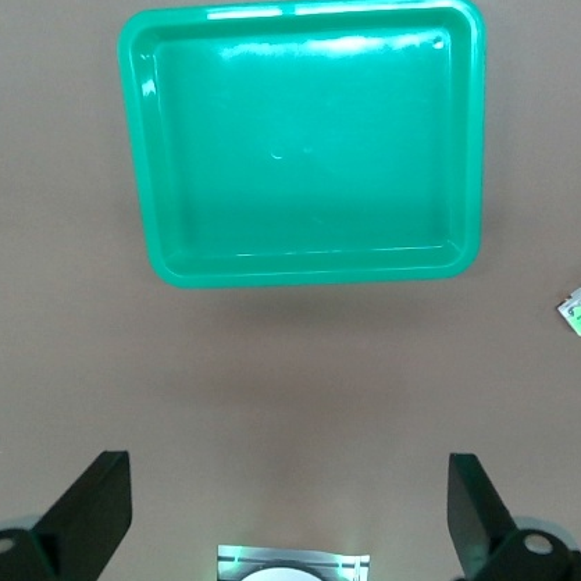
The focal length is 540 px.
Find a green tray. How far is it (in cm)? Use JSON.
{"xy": [307, 131], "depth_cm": 53.0}
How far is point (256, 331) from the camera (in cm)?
59.6
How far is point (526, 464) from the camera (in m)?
0.641
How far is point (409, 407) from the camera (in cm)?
62.1
